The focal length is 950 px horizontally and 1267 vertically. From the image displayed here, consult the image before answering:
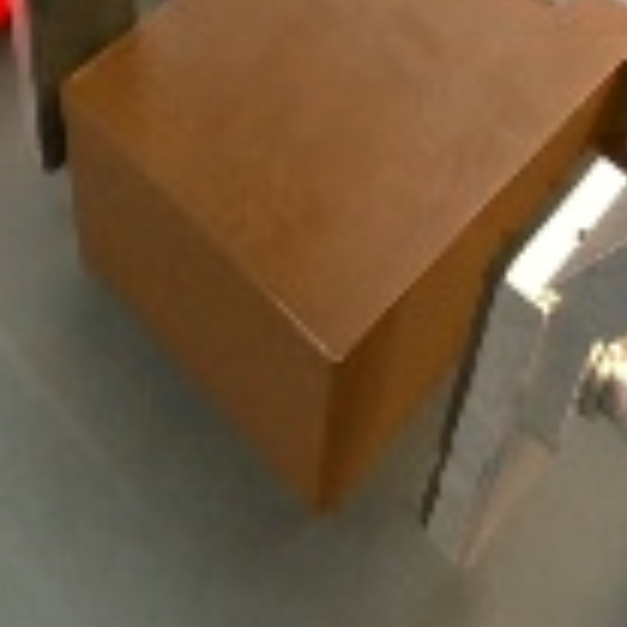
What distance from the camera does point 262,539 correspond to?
0.481 ft

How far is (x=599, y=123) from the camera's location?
6.65 inches

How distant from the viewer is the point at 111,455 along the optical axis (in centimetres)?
15.2

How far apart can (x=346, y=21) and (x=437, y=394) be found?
0.05m

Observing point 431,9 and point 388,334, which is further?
point 431,9

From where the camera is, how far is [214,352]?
0.15 metres

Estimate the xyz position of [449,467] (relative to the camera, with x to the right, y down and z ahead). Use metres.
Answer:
(0.019, 0.017, 0.139)

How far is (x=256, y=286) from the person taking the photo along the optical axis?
134 mm

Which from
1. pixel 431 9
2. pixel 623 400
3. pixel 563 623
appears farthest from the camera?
pixel 431 9

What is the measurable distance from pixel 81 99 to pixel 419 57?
55 mm

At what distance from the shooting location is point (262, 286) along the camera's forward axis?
0.437 feet

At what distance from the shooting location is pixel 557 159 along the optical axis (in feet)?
0.53

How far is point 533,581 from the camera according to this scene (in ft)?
0.48

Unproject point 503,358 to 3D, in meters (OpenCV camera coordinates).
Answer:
(0.023, 0.005, 0.123)

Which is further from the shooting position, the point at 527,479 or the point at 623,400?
the point at 527,479

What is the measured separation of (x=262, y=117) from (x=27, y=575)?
64 mm

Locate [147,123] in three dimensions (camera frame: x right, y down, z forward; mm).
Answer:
(-26, -22, 148)

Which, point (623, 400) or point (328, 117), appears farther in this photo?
point (328, 117)

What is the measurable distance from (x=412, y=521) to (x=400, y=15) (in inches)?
2.49

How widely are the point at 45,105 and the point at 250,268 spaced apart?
0.05 meters

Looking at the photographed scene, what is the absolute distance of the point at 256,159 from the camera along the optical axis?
0.477ft

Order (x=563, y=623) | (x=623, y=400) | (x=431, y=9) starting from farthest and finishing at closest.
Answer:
(x=431, y=9)
(x=563, y=623)
(x=623, y=400)
